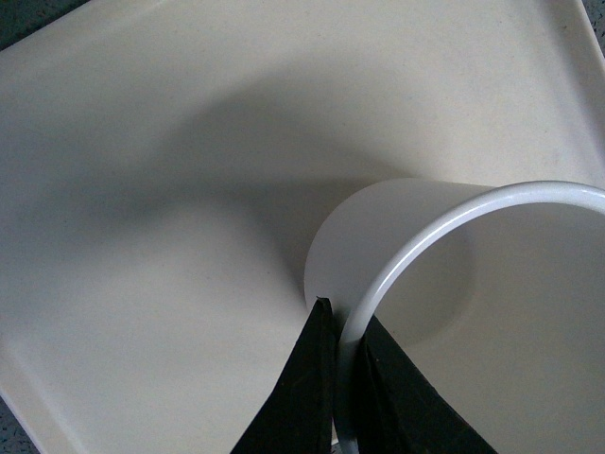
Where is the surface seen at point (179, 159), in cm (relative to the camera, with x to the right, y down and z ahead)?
(-5.2, -3.1, 15.9)

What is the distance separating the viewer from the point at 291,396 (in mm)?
65

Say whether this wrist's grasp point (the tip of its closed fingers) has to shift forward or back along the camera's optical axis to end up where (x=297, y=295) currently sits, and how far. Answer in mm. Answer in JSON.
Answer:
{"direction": "forward", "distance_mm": 65}

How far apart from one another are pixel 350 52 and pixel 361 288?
12.2 cm

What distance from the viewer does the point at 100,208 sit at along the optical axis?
0.160m

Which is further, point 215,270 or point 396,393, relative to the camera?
point 215,270

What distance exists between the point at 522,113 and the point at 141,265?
0.596ft

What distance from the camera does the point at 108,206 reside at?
0.161 m

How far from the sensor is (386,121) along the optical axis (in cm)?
16.5

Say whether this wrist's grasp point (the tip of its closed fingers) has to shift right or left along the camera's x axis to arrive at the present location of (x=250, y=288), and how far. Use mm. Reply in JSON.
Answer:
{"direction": "left", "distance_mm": 31}

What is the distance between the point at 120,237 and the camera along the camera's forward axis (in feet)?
0.533

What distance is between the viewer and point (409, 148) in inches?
6.56

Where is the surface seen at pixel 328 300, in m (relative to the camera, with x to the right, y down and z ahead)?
(0.007, 0.018, 0.098)

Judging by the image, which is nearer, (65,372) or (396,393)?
(396,393)

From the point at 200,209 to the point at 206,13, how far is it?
3.21 inches

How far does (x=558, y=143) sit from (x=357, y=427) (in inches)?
6.21

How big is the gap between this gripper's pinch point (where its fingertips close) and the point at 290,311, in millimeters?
69

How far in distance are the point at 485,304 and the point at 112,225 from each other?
0.164 m

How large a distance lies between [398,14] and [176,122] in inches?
4.17

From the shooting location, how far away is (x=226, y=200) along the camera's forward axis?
0.162 meters

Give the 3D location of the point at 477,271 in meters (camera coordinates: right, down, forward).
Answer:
(0.077, 0.017, 0.165)

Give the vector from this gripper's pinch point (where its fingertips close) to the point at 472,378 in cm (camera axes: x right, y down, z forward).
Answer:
(5.6, 3.5, 4.2)

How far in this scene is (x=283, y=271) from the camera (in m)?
0.166

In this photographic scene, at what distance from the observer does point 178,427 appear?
169 millimetres
